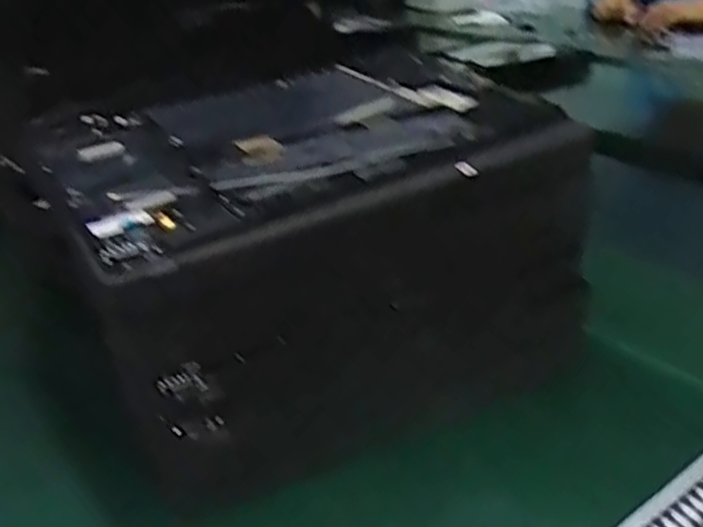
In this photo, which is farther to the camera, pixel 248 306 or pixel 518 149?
pixel 518 149

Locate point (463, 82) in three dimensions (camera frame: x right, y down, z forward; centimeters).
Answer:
(6.2, -10.1, 42.2)

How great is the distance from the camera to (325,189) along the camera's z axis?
12.83 inches

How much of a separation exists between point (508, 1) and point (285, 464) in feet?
4.993

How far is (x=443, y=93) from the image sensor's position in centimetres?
41.6

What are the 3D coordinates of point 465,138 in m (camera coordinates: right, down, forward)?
(0.055, -0.061, 0.368)

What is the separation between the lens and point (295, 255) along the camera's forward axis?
317mm

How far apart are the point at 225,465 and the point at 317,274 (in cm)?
10.0

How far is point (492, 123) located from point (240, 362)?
0.565 feet

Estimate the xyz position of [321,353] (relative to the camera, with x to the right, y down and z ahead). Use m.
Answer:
(-0.014, 0.042, 0.350)

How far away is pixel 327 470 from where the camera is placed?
375 mm

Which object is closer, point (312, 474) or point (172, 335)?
point (172, 335)

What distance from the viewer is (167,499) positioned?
337mm

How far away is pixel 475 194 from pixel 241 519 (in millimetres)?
191

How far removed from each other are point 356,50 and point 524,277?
1.055m

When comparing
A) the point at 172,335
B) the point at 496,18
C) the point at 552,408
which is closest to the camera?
the point at 172,335

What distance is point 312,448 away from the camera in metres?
0.368

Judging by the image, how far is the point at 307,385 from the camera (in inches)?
13.92

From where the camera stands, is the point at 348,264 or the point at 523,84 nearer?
the point at 348,264

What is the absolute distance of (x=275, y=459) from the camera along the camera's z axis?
360mm

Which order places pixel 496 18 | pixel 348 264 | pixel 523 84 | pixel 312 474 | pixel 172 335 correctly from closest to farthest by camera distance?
1. pixel 172 335
2. pixel 348 264
3. pixel 312 474
4. pixel 523 84
5. pixel 496 18

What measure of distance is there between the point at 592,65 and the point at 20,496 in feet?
3.335

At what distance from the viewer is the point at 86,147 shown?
37.9 cm
